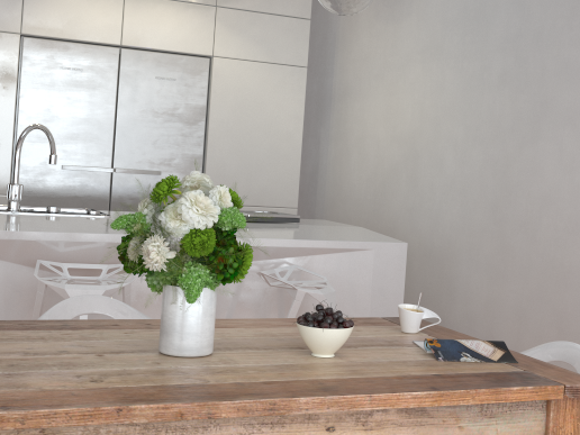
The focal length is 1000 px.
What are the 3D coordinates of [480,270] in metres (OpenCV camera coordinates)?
(0.95, 0.26, 4.93)

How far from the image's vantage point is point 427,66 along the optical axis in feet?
18.0

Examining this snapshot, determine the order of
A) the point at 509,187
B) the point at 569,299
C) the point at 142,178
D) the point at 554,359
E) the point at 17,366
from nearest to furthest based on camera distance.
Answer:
1. the point at 17,366
2. the point at 554,359
3. the point at 569,299
4. the point at 509,187
5. the point at 142,178

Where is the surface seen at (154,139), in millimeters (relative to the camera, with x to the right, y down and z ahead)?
(-813, -471, 6108)

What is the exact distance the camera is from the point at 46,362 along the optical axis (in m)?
2.29

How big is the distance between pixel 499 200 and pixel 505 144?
0.28 meters

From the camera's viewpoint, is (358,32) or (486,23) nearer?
(486,23)

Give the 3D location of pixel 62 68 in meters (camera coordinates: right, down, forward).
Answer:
(-1.31, -0.87, 5.87)

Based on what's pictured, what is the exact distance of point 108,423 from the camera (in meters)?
1.93

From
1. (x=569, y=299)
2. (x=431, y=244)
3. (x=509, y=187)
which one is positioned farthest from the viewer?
(x=431, y=244)

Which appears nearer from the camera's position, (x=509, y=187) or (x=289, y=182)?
(x=509, y=187)

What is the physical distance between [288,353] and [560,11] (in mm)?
2560

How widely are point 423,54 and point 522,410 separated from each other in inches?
137

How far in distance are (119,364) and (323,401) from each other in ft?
1.64

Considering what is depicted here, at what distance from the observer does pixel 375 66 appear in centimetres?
609

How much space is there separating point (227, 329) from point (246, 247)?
0.44 meters

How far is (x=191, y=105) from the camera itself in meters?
6.18

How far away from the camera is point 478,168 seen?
16.3 feet

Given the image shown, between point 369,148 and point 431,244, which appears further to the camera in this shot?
point 369,148

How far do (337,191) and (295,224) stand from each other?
1.60m

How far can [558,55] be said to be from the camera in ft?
14.4

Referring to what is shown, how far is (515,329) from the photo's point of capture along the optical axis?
183 inches

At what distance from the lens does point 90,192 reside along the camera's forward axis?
599cm
